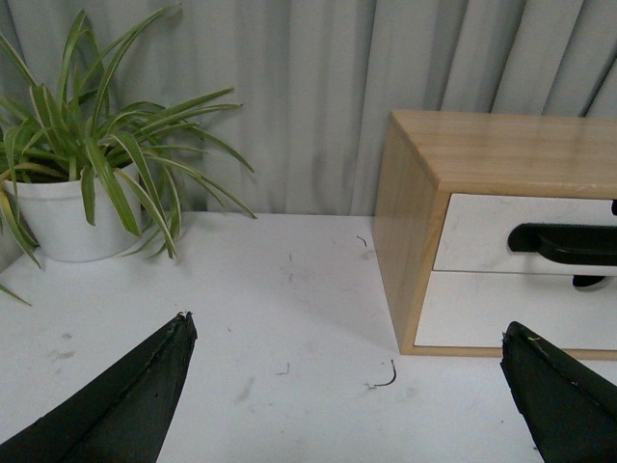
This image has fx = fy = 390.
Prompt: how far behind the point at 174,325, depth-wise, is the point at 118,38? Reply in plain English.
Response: Approximately 45.7 centimeters.

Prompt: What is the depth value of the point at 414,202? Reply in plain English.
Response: The point at 414,202 sits about 39.0 centimeters away.

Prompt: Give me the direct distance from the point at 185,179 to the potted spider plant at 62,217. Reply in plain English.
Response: Best guess: 21.4 centimeters.

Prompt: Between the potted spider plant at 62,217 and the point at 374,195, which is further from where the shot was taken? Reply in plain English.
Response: I think the point at 374,195.

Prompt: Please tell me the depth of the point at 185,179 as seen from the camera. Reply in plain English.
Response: I'd estimate 67.1 centimeters.

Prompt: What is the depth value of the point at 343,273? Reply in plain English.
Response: I'd estimate 56.2 centimeters.

